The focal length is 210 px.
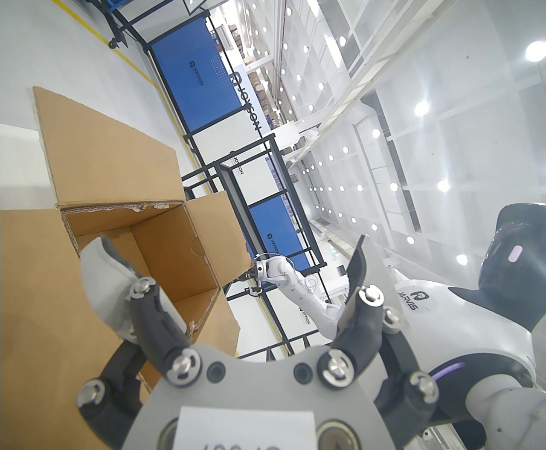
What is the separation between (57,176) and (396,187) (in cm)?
571.4

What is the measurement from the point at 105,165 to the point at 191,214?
247 millimetres

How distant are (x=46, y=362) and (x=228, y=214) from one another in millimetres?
446

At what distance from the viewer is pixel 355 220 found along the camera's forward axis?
20.970ft

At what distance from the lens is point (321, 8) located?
3786 mm

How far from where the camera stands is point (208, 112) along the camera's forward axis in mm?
3054

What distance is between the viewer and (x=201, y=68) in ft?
9.50

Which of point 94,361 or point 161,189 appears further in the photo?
point 161,189

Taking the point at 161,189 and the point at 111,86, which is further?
the point at 111,86

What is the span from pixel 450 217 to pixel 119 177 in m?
5.24

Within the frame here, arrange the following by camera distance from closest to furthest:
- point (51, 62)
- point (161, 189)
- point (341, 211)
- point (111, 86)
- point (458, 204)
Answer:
point (161, 189)
point (51, 62)
point (111, 86)
point (458, 204)
point (341, 211)

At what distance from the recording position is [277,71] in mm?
5560

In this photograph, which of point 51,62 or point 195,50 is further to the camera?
point 195,50

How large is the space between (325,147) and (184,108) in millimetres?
4535

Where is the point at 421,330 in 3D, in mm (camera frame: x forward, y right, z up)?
(376, 310, -197)

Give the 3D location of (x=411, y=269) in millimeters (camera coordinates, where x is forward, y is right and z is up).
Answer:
(4855, 3687, -981)

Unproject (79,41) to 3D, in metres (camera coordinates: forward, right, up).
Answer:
(1.463, -1.472, 1.527)

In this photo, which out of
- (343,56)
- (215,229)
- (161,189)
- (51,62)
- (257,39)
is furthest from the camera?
(257,39)

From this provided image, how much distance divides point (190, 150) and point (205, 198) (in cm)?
301.2

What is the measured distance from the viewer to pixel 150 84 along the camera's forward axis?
260.2 cm

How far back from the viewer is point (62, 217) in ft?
0.60

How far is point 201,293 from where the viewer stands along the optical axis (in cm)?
50.6

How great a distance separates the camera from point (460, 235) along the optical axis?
3.71 meters
